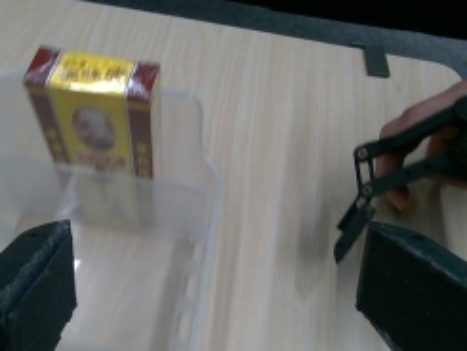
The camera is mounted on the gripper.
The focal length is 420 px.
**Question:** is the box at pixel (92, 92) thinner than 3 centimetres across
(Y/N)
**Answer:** N

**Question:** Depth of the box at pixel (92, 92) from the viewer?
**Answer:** 18.6 centimetres

